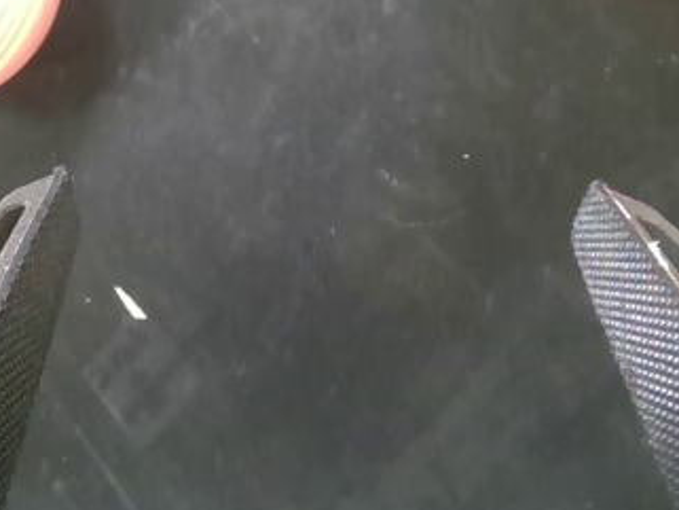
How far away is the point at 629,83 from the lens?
256mm

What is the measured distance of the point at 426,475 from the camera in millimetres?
268

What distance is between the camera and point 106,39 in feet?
1.10

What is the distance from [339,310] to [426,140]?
77 mm

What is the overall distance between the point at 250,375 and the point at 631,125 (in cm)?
17.8

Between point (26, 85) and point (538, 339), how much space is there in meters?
0.28

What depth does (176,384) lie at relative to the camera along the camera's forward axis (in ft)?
1.00

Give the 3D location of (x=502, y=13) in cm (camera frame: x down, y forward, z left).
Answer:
(-9.4, 27.3, -6.3)

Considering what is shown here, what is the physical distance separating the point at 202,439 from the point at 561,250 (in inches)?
6.64

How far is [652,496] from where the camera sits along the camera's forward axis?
244mm

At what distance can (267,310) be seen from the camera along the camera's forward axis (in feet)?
0.97

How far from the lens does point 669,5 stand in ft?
0.83

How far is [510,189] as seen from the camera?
26.7 centimetres

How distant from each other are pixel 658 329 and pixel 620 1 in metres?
0.19

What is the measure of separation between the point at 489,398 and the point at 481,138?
0.10m

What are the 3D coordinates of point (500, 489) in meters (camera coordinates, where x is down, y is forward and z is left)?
(0.085, 0.259, -0.058)

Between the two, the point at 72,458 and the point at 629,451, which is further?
the point at 72,458

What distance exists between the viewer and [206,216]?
12.14 inches

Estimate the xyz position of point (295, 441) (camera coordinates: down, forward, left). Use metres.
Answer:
(0.077, 0.286, 0.019)

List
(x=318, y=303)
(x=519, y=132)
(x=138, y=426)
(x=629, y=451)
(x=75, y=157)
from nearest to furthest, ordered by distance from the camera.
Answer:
(x=629, y=451) < (x=519, y=132) < (x=318, y=303) < (x=138, y=426) < (x=75, y=157)

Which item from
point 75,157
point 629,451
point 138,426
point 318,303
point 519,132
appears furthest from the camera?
point 75,157

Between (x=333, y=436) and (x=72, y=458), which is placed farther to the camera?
(x=72, y=458)
